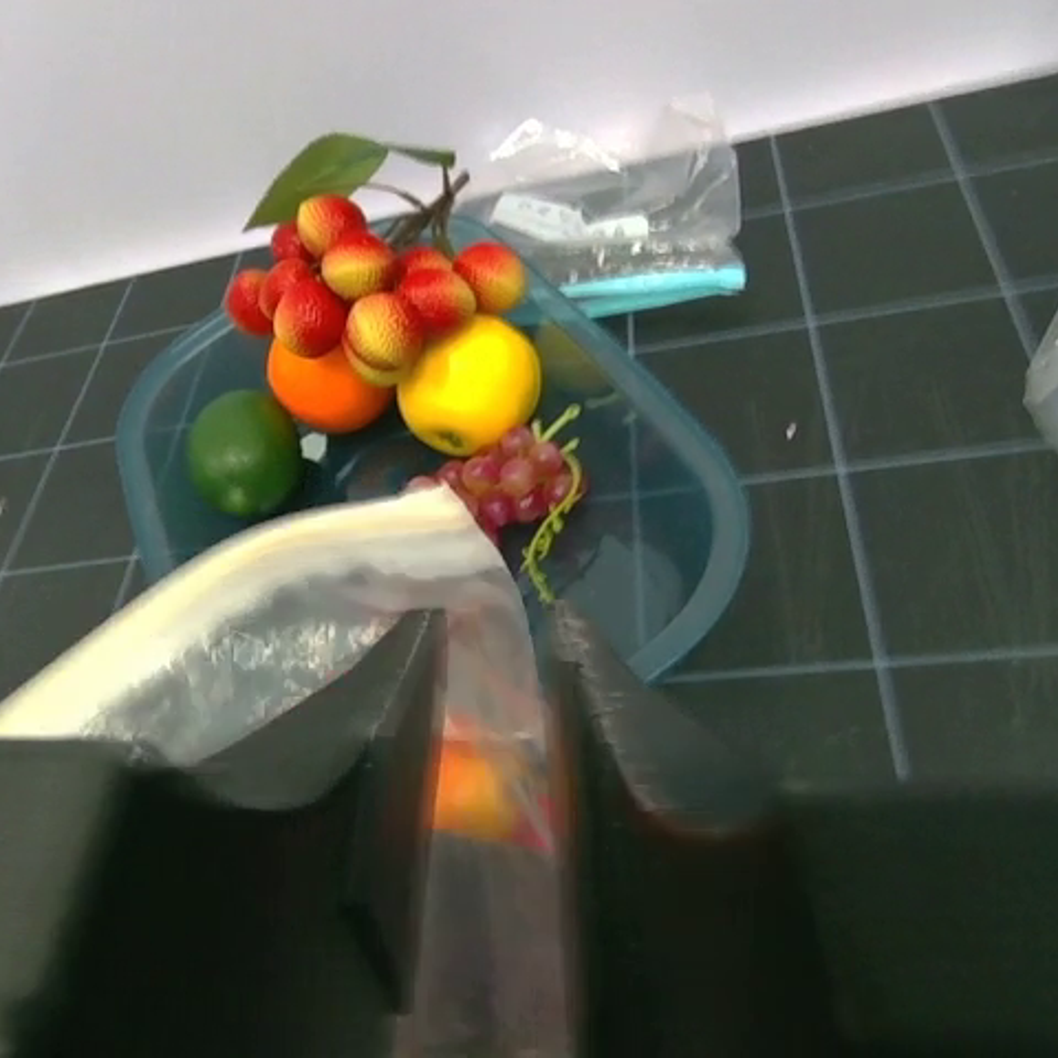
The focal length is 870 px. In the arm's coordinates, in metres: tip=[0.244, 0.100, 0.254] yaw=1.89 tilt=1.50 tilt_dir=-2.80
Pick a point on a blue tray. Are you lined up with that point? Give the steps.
Blue tray: at (646, 560)
Spot straight below the gripper: (687, 923)
Offset right in the picture ≈ 0.000 m
Offset up in the picture ≈ 0.171 m
Picture right, in the arm's axes = (cos(yaw), sin(yaw)) = (cos(1.89), sin(1.89)) = (-0.314, 0.949)
Picture up, in the arm's axes = (-sin(yaw), cos(yaw)) = (-0.949, -0.314)
Move = offset right × picture right + offset up × picture up = 0.000 × (-0.314, 0.949) + 0.171 × (-0.949, -0.314) = (-0.162, -0.054) m
Target = tip + move = (0.244, 0.100) + (-0.162, -0.054) = (0.082, 0.046) m
Distance to move = √((-0.162)² + (-0.054)²) = 0.171 m
Lined up (within 0.02 m)? 0.171 ≥ 0.02, so no
